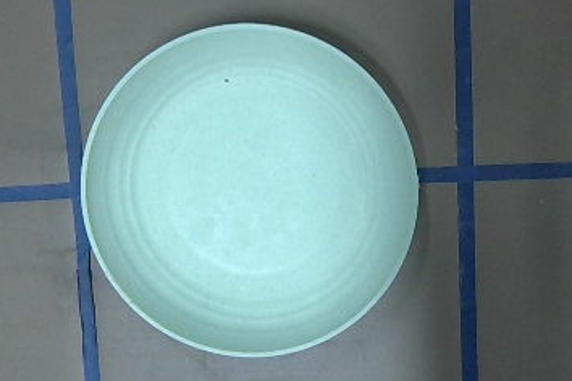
[request] How far does the camera sit from the pale green plate at (x=252, y=215)? Tell me briefly.
[reply] That's 18.5 inches.
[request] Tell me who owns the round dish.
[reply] Can't tell from the photo.
[request] I'm about to grab the pale green plate at (x=252, y=215). How wide is it? Tell me briefly.
[reply] Looks like 7.9 inches.
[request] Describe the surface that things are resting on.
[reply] A grey surface marked with blue lines.
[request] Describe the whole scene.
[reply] A round, pale green dish is seen from above, and it looks empty apart from a tiny dark speck. It sits on a grey surface with blue strips running across it on both sides of the dish.
